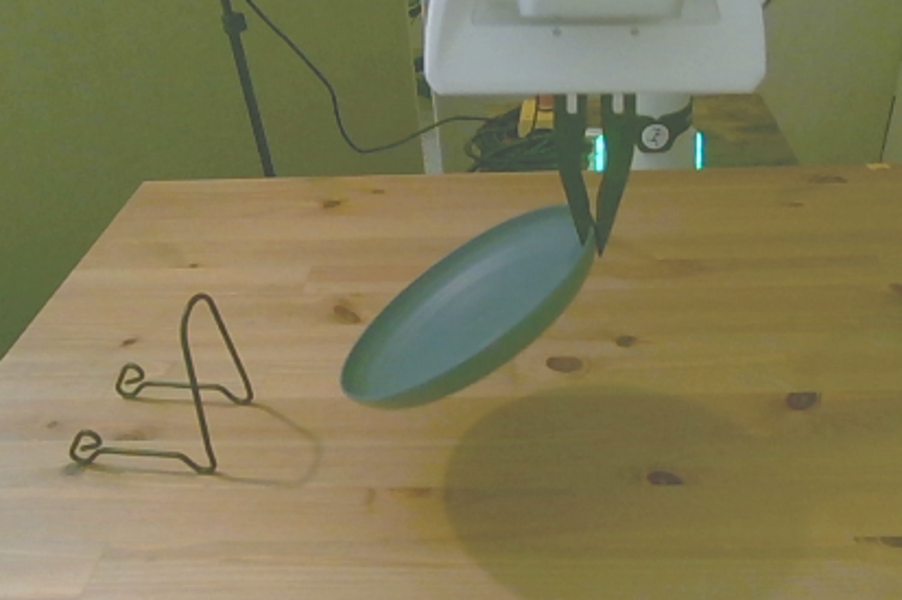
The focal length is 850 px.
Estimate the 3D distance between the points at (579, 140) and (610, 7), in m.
0.08
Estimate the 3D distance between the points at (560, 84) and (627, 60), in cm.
4.1
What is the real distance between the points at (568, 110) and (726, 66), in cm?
9.4
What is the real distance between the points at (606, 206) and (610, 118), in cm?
5.3
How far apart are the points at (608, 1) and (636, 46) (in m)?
0.03
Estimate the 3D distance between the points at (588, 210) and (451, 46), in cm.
12.7
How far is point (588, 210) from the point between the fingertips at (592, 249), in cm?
3.0
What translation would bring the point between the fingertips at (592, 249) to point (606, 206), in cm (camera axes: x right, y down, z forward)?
0.7, -2.7, -1.8
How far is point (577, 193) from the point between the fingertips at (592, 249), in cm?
4.1
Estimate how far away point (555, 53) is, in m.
0.49
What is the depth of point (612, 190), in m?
0.52
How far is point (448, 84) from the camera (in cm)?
49.6
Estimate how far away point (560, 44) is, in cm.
49.0
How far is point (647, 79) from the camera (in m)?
0.49
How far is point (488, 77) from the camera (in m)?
0.49
